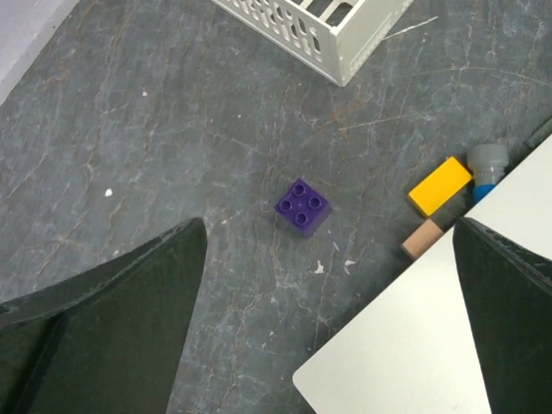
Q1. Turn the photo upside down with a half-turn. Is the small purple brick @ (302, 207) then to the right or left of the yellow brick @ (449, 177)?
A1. Right.

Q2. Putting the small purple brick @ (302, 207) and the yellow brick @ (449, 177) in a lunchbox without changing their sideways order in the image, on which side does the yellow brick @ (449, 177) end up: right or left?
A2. Right.

